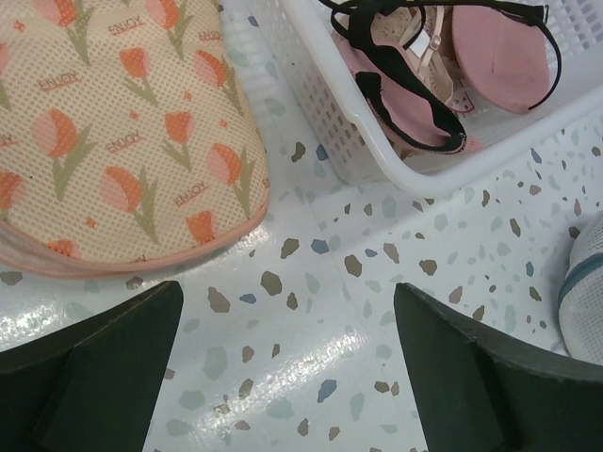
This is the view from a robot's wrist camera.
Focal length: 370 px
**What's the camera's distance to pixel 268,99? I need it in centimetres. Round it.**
30 cm

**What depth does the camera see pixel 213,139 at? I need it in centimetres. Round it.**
24 cm

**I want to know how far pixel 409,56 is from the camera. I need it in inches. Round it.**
13 in

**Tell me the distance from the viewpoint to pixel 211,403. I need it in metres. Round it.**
0.24 m

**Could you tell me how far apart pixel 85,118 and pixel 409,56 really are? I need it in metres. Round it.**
0.27 m

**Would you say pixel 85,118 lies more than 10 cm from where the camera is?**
Yes

